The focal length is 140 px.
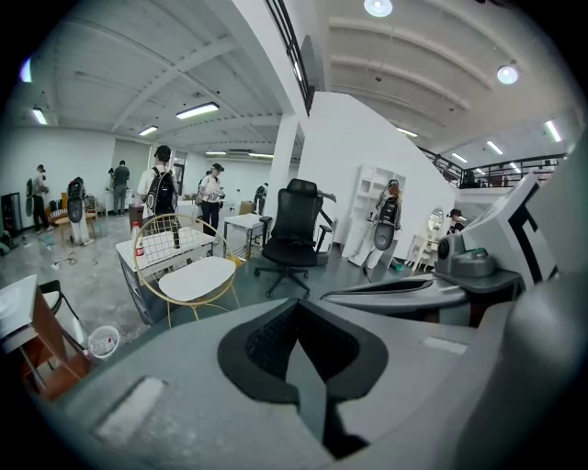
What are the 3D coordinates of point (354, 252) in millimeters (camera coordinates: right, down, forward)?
(1075, 385, 2389)

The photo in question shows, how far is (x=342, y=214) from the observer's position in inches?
109.38

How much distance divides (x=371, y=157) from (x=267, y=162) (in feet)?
11.470

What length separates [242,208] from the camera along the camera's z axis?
4.908 metres

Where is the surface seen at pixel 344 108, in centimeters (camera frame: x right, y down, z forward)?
(106.6, -267.4, 232.7)

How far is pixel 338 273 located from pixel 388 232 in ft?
3.679

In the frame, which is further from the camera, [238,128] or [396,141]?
[238,128]

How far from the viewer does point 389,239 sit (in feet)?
6.669

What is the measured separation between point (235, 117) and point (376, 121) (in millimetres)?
3076

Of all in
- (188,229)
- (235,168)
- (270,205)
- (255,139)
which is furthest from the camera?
(235,168)

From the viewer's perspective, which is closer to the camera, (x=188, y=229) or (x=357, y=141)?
(x=188, y=229)

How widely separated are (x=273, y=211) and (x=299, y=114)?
176.7 cm

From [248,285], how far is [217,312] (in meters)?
0.413

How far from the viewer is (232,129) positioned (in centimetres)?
306.7

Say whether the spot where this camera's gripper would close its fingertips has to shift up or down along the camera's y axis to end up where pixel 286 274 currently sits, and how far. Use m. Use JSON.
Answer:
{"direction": "down", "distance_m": 0.363}

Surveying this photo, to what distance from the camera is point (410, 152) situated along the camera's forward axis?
2212 mm

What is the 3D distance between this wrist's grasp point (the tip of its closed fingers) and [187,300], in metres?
0.574

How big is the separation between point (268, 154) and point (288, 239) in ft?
13.078

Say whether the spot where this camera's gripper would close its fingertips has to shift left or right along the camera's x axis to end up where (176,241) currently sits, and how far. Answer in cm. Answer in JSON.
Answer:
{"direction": "left", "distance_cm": 78.6}

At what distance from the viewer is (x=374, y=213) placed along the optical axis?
2.549 m

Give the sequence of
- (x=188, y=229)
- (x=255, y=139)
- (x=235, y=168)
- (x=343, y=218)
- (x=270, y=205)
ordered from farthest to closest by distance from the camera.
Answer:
1. (x=235, y=168)
2. (x=255, y=139)
3. (x=343, y=218)
4. (x=270, y=205)
5. (x=188, y=229)

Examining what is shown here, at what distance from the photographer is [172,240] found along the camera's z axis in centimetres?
82.8

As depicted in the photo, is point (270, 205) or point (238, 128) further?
point (238, 128)

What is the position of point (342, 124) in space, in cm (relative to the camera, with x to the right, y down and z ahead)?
(100.0, -227.6, 241.9)

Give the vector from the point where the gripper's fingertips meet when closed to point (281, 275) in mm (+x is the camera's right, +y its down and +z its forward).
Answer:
(-136, 372, 1184)

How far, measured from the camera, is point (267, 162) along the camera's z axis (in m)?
4.648

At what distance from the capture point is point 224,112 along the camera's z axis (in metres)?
2.228
